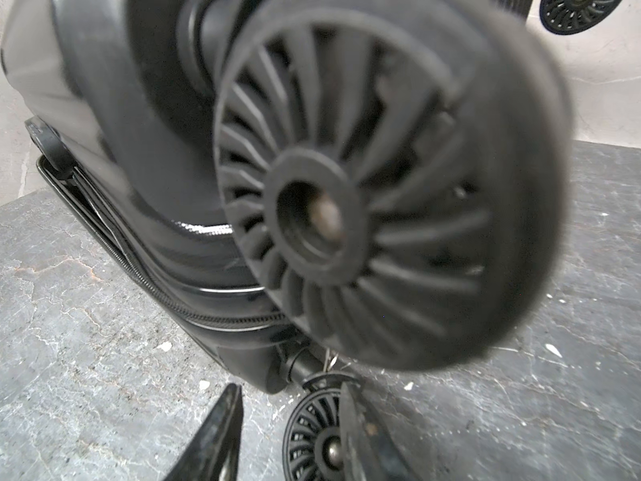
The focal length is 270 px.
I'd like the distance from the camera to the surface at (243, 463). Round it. 16 cm
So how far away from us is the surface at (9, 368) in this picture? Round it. 21 cm
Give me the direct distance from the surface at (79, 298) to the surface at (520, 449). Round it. 38 cm
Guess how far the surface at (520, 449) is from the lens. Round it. 16 cm
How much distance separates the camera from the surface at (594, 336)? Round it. 21 cm
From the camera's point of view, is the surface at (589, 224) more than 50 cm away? nope
